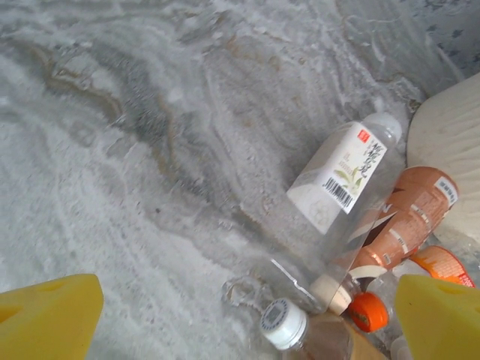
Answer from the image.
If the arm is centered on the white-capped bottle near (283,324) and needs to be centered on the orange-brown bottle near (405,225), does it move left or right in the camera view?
right
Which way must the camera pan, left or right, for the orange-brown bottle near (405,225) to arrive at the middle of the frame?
right
